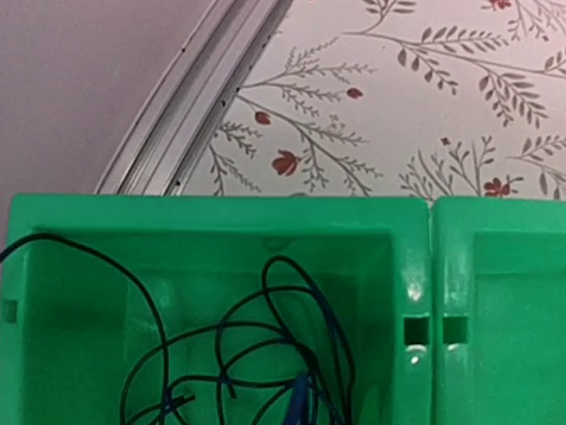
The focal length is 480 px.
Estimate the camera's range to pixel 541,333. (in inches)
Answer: 7.1 inches
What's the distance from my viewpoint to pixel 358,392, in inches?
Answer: 6.9 inches
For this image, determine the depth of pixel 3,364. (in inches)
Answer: 4.5 inches
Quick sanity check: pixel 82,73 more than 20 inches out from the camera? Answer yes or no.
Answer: no
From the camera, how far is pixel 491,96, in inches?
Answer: 8.4 inches
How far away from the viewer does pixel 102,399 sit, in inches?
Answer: 6.4 inches
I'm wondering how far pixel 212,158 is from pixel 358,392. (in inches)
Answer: 4.7 inches
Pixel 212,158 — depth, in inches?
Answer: 8.4 inches
